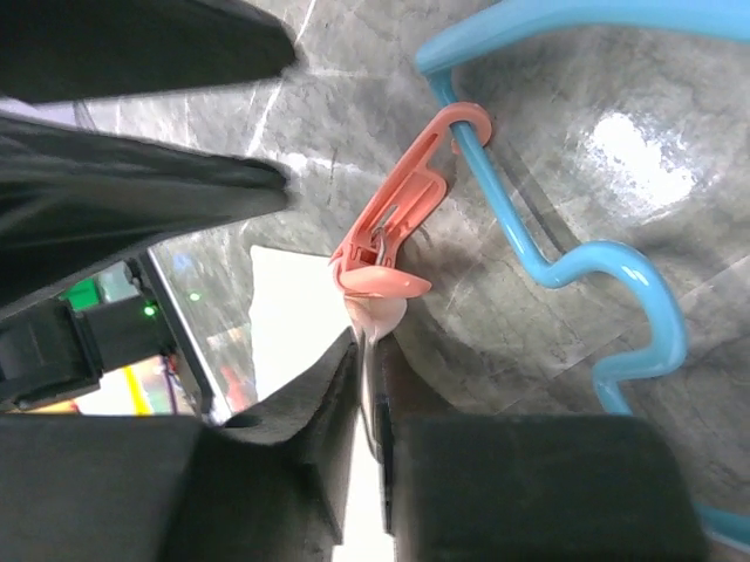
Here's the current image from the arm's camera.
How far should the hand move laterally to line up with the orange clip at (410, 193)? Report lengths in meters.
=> The side-to-side move that centers the gripper on the orange clip at (410, 193) is 0.012 meters to the right.
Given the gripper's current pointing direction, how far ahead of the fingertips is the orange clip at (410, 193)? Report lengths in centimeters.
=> In the pointing direction, the distance still to close between the jaws and the orange clip at (410, 193) is 1.4 centimeters.
